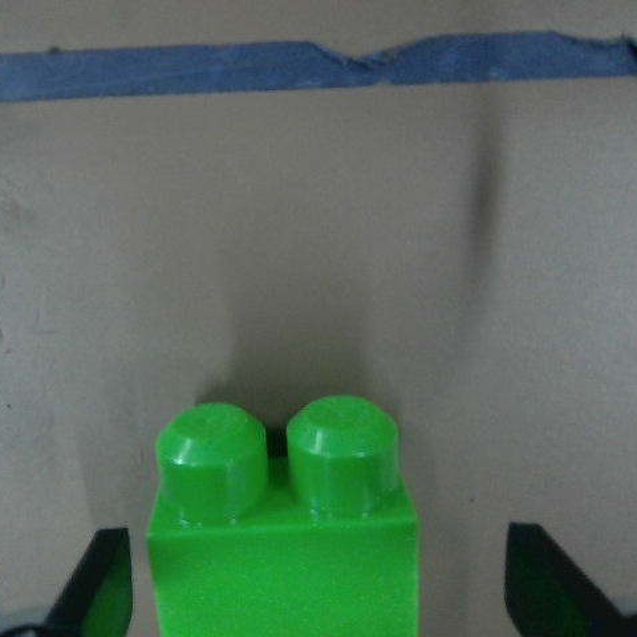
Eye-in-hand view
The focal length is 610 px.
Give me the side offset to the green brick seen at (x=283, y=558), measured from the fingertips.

left: 0.9 cm

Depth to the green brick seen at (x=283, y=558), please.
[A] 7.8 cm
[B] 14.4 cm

[B]

